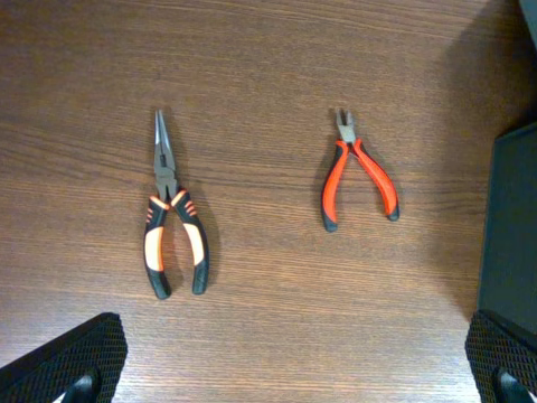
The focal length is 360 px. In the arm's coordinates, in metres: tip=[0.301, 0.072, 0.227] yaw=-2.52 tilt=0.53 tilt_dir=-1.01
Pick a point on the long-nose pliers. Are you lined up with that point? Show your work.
Long-nose pliers: at (175, 197)
Where the gripper would land: (287, 257)
Error right in the picture ≈ -0.099 m
Error up in the picture ≈ 0.052 m
Picture right, in the arm's axes = (cos(yaw), sin(yaw)) = (cos(-2.52), sin(-2.52)) = (-0.813, -0.582)
Picture up, in the arm's axes = (-sin(yaw), cos(yaw)) = (0.582, -0.813)
Move = error right * picture right + error up * picture up = -0.099 * (-0.813, -0.582) + 0.052 * (0.582, -0.813) = (0.111, 0.015) m
Goal = tip + move = (0.301, 0.072) + (0.111, 0.015) = (0.412, 0.087) m
Length of the move = sqrt(0.111^2 + 0.015^2) = 0.112 m
Lined up (within 0.02 m)? 0.112 >= 0.02, so no
